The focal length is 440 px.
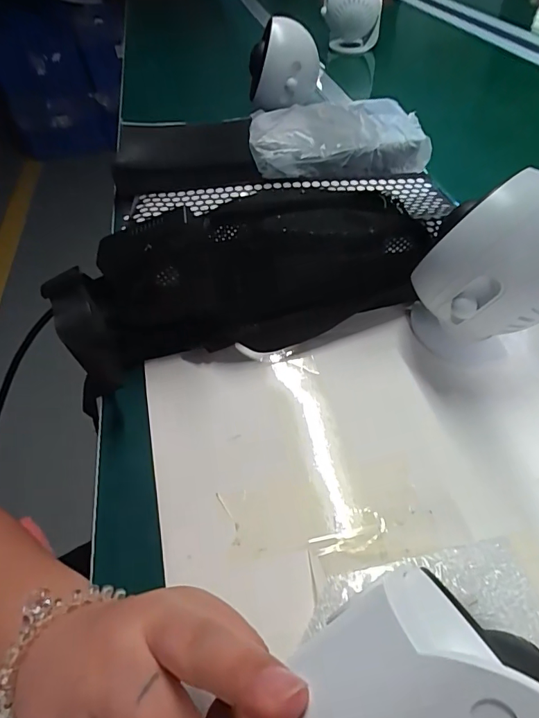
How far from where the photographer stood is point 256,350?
0.355 metres

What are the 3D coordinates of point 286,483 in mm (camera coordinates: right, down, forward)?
(11, 81, 289)

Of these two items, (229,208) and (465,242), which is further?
(229,208)

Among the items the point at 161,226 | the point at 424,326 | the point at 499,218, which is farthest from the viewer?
the point at 424,326

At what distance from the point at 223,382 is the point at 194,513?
10.3 cm

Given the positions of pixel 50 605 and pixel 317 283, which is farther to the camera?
pixel 317 283

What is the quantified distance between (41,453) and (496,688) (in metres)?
0.842

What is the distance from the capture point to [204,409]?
1.072 feet

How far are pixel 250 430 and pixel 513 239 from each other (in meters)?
0.210

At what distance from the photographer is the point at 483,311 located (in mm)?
287

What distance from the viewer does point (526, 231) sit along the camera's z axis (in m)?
0.261

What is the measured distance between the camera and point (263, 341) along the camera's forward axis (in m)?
0.353

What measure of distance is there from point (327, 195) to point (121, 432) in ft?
0.773

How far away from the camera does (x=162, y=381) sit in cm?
34.7

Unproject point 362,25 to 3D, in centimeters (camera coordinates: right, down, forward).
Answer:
(18.3, -65.5, 85.3)

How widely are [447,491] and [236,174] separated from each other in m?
0.405

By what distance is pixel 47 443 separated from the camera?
2.625 feet

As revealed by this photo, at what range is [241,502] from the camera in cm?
28.4

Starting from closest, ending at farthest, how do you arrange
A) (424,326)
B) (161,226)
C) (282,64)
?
(161,226) < (424,326) < (282,64)

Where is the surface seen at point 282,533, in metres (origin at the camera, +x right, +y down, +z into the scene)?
(0.008, 0.106, 0.269)

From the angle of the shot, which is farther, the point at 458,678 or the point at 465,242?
the point at 465,242

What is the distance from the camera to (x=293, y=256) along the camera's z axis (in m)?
0.340

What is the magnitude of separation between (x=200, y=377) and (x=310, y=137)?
0.326 m
